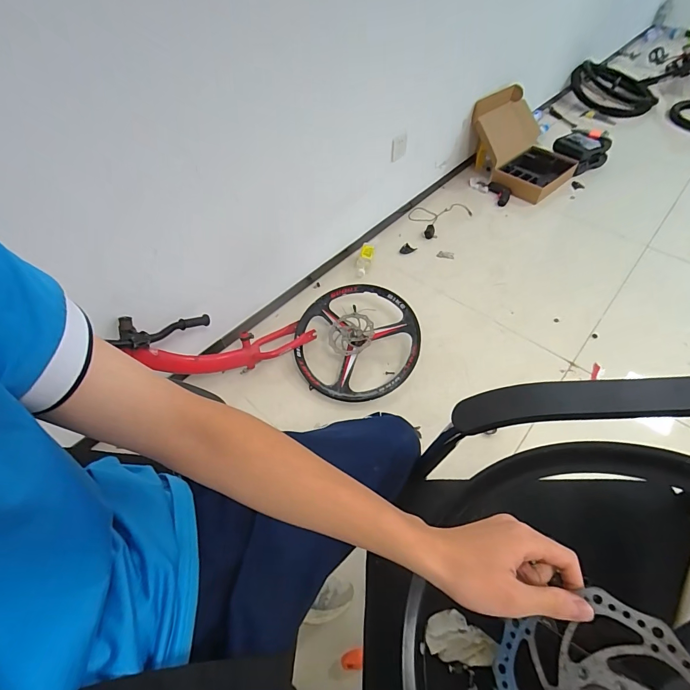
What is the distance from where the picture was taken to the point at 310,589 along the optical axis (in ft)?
1.425

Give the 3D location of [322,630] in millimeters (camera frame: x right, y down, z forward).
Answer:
(-47, 607, 780)

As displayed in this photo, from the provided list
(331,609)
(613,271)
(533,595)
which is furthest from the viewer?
(613,271)

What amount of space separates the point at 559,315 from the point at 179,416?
138.6 centimetres

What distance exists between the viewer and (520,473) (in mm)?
417

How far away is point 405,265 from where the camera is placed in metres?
1.521

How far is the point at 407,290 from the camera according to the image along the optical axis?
4.373 ft

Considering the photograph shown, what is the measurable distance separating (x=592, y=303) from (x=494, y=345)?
50.2 centimetres

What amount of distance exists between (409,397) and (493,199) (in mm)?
1225

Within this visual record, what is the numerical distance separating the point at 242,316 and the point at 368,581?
93.6 cm

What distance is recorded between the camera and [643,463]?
347 millimetres

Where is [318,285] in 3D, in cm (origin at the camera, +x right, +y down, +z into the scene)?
(-10.7, -24.1, 147.7)

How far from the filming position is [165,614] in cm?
34.7

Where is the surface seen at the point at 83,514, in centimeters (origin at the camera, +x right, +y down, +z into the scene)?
(-19.1, 12.4, 26.8)

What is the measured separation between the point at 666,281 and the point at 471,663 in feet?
5.229

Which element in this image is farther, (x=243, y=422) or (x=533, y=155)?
(x=533, y=155)

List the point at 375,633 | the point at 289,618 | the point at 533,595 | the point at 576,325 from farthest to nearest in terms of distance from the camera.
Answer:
the point at 576,325 > the point at 375,633 > the point at 289,618 > the point at 533,595

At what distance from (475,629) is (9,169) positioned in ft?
3.481

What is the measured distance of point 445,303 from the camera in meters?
1.317

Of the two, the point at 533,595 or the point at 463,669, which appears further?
the point at 463,669

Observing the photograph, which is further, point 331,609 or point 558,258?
point 558,258

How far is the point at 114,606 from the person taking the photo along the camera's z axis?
1.037 feet

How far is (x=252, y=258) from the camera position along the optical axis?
4.015 ft
